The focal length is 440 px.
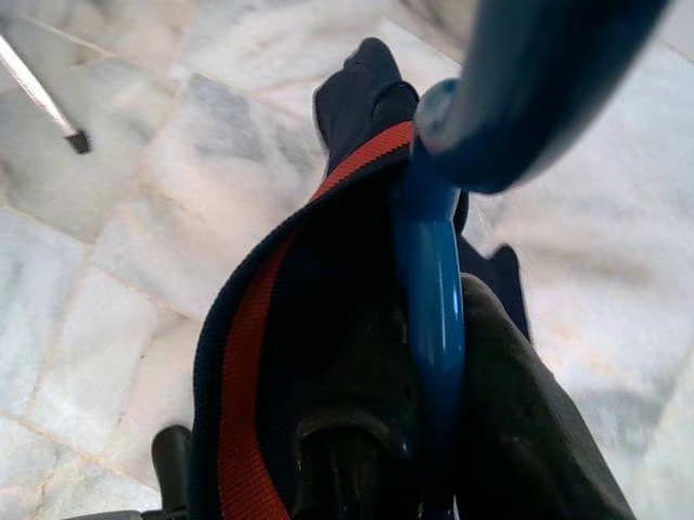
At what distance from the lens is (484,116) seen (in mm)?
62

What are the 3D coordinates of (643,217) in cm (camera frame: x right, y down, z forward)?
(45.5, -5.9, 66.7)

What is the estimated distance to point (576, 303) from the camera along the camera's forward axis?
0.654 meters

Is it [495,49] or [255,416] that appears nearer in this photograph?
[495,49]

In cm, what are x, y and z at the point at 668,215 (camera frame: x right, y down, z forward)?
(49.2, -6.2, 66.6)

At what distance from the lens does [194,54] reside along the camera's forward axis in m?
0.752

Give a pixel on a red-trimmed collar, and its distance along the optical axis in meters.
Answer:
[272,359], 0.092 meters

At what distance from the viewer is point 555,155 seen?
0.210 feet

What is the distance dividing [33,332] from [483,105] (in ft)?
2.724

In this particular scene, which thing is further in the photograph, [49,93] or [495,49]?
[49,93]

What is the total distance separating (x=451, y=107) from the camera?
69 mm

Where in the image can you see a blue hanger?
(433, 270)

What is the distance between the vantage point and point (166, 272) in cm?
69.1

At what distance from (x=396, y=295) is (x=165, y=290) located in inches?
26.88

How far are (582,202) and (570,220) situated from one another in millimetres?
35

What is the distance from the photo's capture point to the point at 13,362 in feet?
2.260

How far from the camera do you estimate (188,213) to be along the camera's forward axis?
704 mm

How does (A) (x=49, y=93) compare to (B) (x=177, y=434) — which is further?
(A) (x=49, y=93)

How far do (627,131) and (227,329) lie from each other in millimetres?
788
